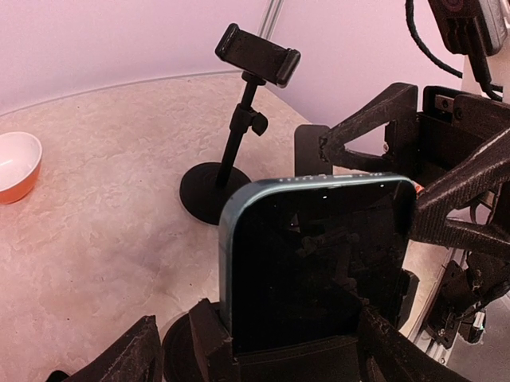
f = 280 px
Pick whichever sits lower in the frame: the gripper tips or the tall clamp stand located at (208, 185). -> the gripper tips
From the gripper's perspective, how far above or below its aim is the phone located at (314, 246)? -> 41 mm up
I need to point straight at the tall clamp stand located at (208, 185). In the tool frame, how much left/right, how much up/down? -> 68 mm to the left, then 81 mm down
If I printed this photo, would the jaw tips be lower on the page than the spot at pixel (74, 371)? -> no
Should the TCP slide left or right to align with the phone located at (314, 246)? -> right
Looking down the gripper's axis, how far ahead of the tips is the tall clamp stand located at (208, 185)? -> 302 mm
